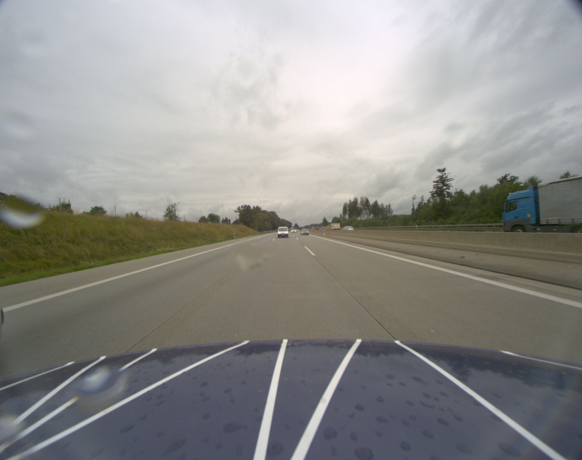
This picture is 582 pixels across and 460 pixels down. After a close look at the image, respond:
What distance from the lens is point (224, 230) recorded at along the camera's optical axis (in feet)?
167

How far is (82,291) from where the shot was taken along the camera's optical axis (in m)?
6.30

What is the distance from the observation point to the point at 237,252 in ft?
52.0

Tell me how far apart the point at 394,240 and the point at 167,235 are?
24525 mm

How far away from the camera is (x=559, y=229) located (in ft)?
49.0

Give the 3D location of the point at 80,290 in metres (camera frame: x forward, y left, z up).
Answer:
(6.39, 6.34, -1.82)

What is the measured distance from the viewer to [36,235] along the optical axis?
12.7 m

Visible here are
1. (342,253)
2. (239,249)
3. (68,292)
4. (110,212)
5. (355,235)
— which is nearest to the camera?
(68,292)

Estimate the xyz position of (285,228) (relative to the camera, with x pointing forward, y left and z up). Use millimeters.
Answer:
(38842, 985, 240)

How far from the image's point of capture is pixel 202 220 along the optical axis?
42.9 meters

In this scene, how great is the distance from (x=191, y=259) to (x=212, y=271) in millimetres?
4685

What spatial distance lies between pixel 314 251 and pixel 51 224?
58.6ft

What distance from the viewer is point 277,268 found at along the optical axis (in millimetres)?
9212

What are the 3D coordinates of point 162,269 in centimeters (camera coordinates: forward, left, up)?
(966, 582, -178)

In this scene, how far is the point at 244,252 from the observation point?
15.3 metres

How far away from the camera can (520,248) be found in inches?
325

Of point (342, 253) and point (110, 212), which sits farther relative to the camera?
point (110, 212)

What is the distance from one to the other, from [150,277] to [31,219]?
12706 millimetres

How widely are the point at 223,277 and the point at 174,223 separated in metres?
28.3

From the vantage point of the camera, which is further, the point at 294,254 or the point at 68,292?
the point at 294,254

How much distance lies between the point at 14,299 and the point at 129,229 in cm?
2173

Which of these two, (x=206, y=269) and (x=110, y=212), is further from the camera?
(x=110, y=212)

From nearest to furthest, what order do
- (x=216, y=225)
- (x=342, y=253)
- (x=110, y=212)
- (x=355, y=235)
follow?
1. (x=342, y=253)
2. (x=110, y=212)
3. (x=355, y=235)
4. (x=216, y=225)
